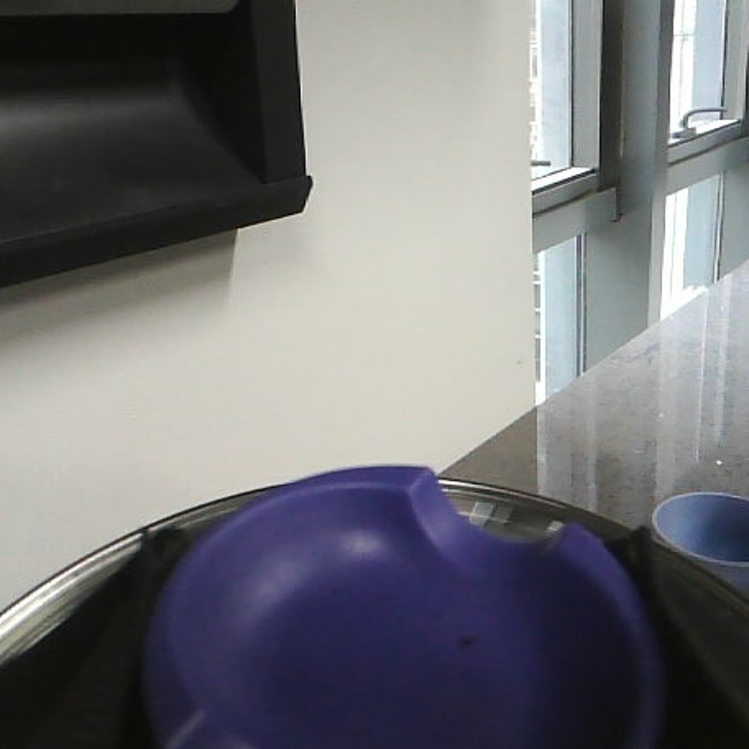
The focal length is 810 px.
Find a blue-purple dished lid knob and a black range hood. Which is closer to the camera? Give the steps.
Blue-purple dished lid knob: at (350, 639), depth ~ 8.6 cm
Black range hood: at (55, 138), depth ~ 41.7 cm
Depths: 8.6 < 41.7
Closer: blue-purple dished lid knob
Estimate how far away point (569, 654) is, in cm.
8.3
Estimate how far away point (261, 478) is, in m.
0.61
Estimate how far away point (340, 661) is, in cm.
8.5
